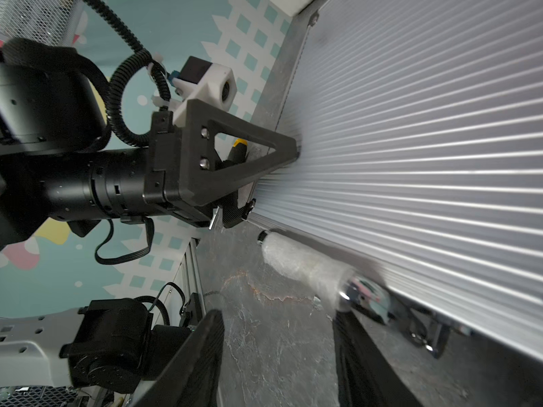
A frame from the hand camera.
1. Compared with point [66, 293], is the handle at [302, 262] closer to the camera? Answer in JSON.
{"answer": true}
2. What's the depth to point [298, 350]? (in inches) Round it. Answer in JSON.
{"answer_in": 7}
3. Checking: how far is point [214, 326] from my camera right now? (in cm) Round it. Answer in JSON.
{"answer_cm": 9}
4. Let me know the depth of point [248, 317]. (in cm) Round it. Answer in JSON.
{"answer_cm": 27}
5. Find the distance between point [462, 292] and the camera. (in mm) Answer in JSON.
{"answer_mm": 62}
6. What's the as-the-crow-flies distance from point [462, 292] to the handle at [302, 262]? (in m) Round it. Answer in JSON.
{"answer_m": 0.06}
